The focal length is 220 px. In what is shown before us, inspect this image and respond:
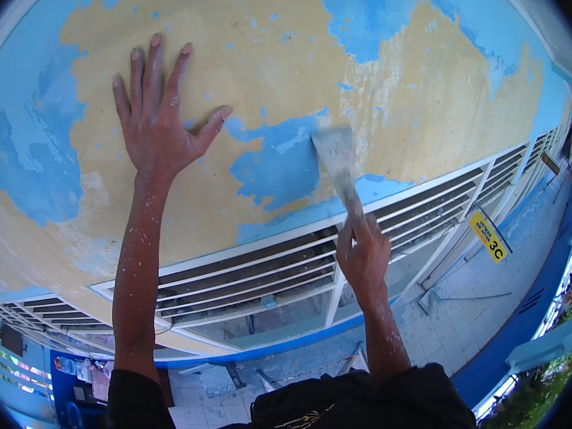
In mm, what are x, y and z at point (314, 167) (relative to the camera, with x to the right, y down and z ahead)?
(50, -80, 370)

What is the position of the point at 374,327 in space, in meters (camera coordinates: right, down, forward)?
(0.152, 0.194, 0.319)

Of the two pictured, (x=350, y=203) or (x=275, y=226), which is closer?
(x=350, y=203)

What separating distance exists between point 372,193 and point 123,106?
490mm

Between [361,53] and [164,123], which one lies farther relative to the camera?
[361,53]

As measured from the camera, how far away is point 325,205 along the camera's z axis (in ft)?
1.488

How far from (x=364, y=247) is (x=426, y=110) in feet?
1.011

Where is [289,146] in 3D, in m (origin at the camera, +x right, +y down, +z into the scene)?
(0.006, -0.103, 0.323)

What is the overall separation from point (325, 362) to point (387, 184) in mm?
2985

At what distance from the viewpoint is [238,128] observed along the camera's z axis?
0.279 m

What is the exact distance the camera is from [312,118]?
0.299 m

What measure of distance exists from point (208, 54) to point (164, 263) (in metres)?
0.440

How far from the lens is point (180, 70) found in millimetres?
177

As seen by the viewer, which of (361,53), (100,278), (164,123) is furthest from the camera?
(100,278)

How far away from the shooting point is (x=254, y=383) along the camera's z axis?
2450mm

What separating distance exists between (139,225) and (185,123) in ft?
0.479

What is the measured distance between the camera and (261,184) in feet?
1.196

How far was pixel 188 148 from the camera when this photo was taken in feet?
0.793

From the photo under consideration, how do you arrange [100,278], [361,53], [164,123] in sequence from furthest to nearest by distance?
1. [100,278]
2. [361,53]
3. [164,123]

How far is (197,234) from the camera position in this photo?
0.408m

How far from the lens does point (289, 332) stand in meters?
1.671

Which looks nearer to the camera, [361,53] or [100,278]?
[361,53]

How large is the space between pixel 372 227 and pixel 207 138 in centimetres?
26.8
